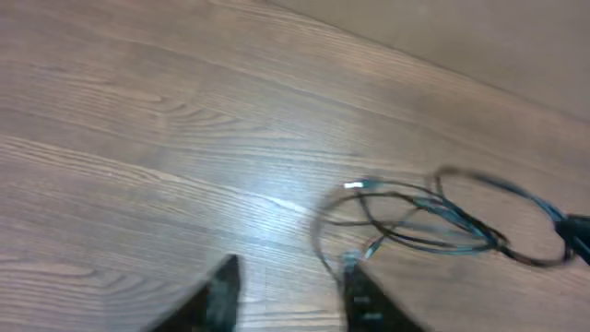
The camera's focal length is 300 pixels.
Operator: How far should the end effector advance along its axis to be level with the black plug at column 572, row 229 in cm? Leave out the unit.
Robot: 13.8
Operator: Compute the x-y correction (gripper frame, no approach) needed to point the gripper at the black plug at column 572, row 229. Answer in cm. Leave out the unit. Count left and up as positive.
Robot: (-24.1, -9.0)
